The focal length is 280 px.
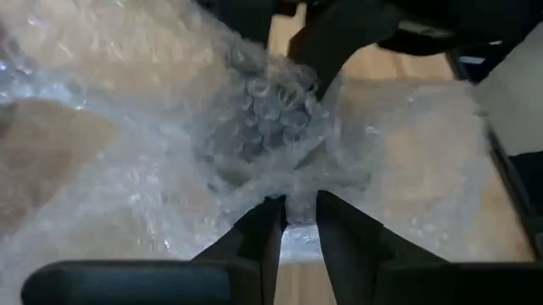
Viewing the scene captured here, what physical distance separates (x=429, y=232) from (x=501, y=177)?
11.0 cm

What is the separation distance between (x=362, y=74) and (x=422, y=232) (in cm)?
18.2

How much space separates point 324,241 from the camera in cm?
9.0

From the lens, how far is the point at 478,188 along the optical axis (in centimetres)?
25.3

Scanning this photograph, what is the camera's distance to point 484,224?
0.237 m

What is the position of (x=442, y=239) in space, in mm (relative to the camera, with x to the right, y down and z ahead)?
(139, 70, 225)

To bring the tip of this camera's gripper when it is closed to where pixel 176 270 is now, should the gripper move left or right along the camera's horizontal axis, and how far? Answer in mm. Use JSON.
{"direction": "left", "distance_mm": 22}

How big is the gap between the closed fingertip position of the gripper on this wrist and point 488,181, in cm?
24.5

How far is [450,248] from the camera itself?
0.730 feet

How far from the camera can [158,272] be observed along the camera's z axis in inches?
1.35

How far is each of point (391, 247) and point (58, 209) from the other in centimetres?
22.7

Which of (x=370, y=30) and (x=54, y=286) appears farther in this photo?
(x=370, y=30)

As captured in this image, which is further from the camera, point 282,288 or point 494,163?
point 494,163

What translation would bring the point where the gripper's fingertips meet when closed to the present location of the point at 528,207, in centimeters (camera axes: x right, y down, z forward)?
(22.3, 2.8, 13.9)

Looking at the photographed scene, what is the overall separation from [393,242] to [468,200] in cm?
23.3

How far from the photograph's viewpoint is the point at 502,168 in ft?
0.889

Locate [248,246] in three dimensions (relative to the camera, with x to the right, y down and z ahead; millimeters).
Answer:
(-6, 21, 62)

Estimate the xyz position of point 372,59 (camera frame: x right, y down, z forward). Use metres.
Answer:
(0.120, -0.116, 0.332)

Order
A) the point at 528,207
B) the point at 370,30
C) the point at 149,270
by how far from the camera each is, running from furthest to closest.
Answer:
1. the point at 528,207
2. the point at 370,30
3. the point at 149,270

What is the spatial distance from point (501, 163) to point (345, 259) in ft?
0.958

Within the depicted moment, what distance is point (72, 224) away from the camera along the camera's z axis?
191 mm

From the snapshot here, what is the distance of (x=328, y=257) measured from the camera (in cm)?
8.7

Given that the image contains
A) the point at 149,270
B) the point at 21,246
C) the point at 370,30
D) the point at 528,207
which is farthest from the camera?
the point at 528,207

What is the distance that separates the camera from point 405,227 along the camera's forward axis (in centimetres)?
22.4

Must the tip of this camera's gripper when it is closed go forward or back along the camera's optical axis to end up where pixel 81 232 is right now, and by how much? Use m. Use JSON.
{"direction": "forward", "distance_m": 0.079}

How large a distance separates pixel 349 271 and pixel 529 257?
25.1 centimetres

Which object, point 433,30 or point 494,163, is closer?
point 433,30
